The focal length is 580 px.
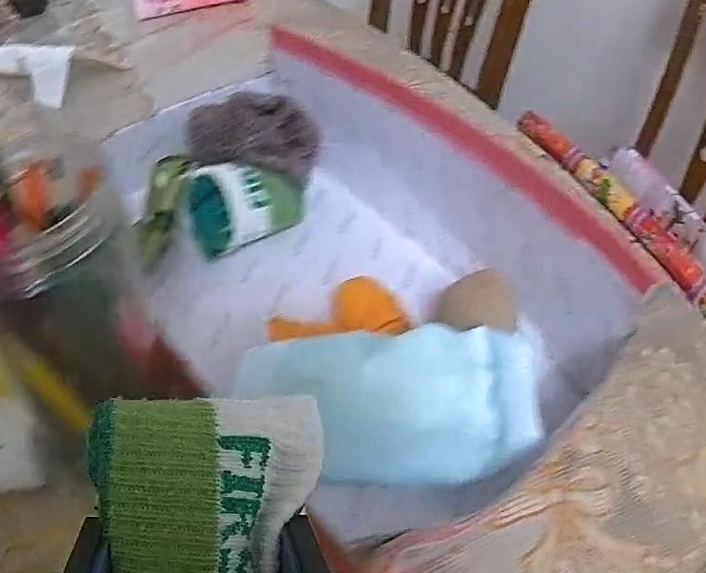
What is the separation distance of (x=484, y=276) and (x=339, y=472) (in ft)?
0.373

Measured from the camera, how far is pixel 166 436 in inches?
4.16

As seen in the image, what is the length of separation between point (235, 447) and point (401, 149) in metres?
0.238

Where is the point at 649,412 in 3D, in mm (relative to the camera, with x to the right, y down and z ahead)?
(168, 59, 284)

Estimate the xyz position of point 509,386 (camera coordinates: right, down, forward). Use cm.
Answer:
(6.3, 3.6, 21.9)

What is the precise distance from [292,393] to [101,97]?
1.184 ft

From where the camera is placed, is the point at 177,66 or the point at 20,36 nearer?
the point at 177,66

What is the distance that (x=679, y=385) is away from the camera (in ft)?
0.987

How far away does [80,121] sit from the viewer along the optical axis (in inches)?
16.47

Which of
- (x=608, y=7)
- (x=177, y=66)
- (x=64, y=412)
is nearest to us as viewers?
(x=64, y=412)

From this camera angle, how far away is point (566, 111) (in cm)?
118.5

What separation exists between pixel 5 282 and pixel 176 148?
236mm

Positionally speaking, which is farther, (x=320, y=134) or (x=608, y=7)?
(x=608, y=7)

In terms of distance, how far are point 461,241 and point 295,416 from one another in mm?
209

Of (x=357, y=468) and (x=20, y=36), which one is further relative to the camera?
(x=20, y=36)

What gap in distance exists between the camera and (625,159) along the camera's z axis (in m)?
0.877

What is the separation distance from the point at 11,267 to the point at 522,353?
182 mm

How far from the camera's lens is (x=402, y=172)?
0.326m

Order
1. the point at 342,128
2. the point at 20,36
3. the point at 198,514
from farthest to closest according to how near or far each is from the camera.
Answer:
the point at 20,36 > the point at 342,128 > the point at 198,514

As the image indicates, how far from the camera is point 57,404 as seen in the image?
0.176m

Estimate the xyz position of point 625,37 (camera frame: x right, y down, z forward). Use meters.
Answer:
(0.573, -0.506, 0.992)

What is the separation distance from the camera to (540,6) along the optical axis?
3.715 ft

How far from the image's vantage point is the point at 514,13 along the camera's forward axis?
0.890 metres
